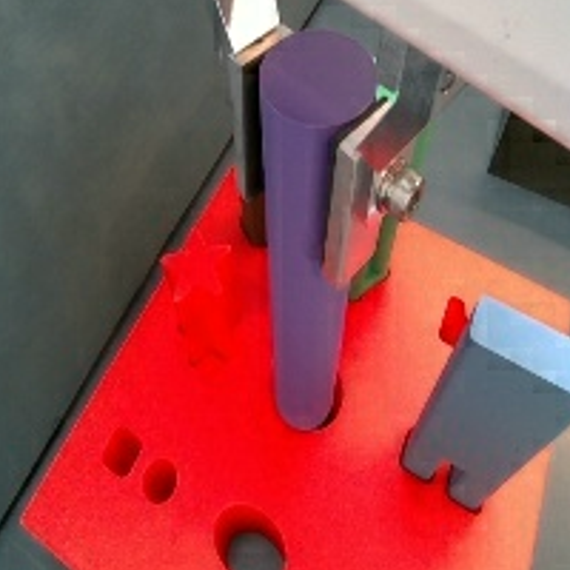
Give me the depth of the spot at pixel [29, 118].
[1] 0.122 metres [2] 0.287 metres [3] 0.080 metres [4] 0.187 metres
[2] 0.287 metres
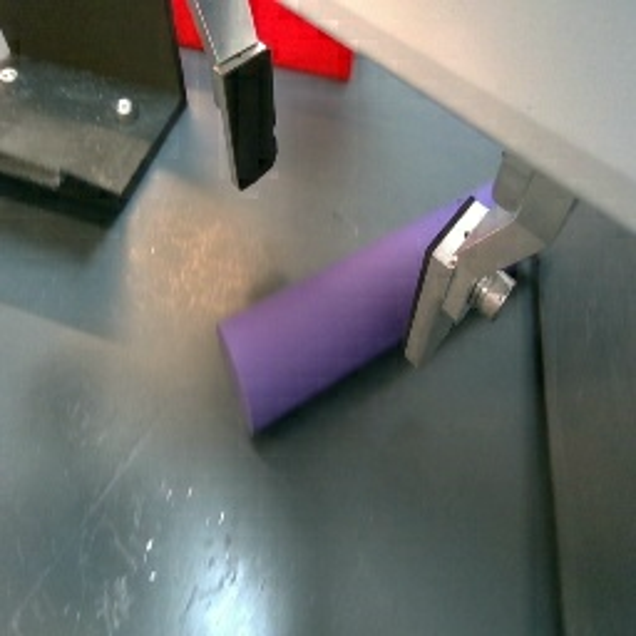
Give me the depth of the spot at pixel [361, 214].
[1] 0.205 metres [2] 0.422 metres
[1] 0.205 metres
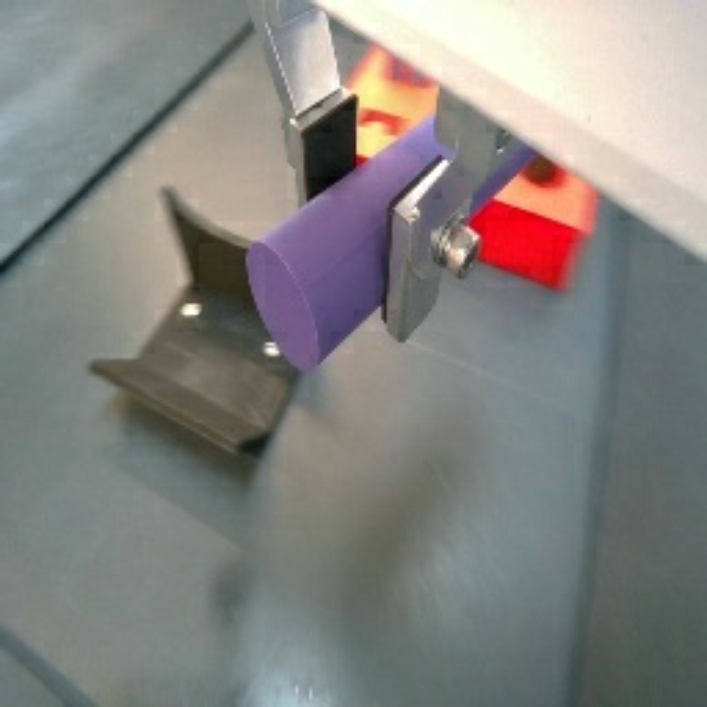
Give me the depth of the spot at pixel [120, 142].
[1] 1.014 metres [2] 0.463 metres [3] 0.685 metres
[2] 0.463 metres
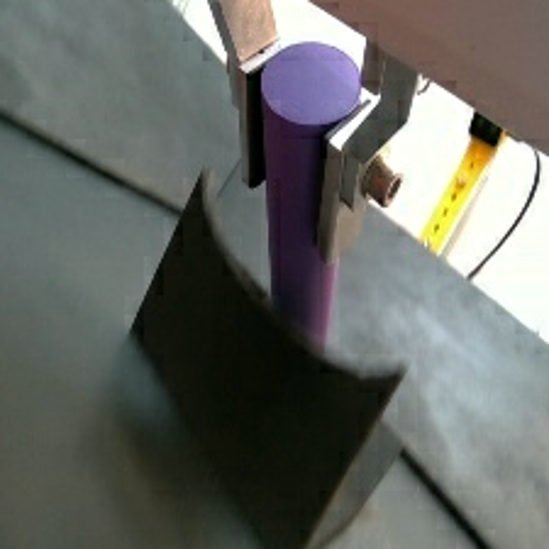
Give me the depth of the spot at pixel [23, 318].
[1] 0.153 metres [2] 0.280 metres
[1] 0.153 metres
